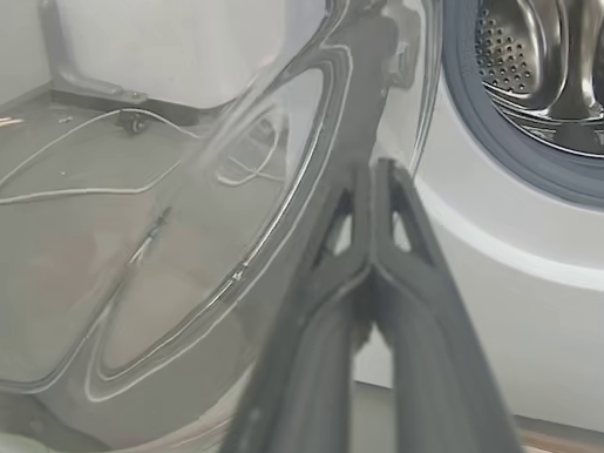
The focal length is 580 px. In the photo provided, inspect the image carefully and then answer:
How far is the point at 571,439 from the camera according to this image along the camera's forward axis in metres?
0.67

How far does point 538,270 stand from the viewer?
21.44 inches

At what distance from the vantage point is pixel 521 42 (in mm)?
785

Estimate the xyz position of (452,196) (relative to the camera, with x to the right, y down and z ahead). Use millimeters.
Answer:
(142, -28, 539)

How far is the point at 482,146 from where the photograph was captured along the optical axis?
0.51m

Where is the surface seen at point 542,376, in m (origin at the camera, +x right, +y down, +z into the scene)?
(0.257, 0.162, 0.620)

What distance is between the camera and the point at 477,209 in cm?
54.0

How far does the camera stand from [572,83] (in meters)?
0.81

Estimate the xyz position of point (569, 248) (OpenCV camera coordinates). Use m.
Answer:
(0.254, 0.023, 0.533)

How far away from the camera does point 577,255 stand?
1.754 ft

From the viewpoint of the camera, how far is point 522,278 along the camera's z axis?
1.808 feet

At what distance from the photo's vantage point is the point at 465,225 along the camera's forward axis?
548mm
